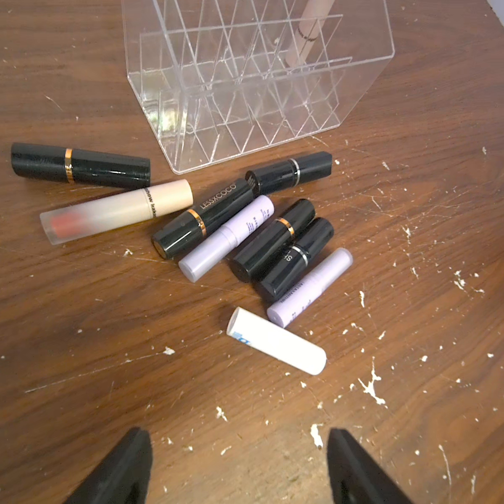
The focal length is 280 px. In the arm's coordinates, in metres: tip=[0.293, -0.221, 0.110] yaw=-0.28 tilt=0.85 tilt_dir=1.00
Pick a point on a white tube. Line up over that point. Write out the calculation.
White tube: at (276, 339)
Where the gripper would land: (191, 409)
Offset right in the image ~ 0.053 m
Offset up in the image ~ 0.039 m
Image right, in the arm's axes = (cos(yaw), sin(yaw)) = (cos(-0.28), sin(-0.28)) = (0.961, -0.276)
Image up, in the arm's axes = (-sin(yaw), cos(yaw)) = (0.276, 0.961)
Move = offset right * image right + offset up * image up = 0.053 * (0.961, -0.276) + 0.039 * (0.276, 0.961) = (0.062, 0.023) m
Goal = tip + move = (0.293, -0.221) + (0.062, 0.023) = (0.355, -0.198) m
Length of the move = sqrt(0.062**2 + 0.023**2) = 0.066 m
Lined up before the move (within 0.02 m)? 0.066 >= 0.02, so no
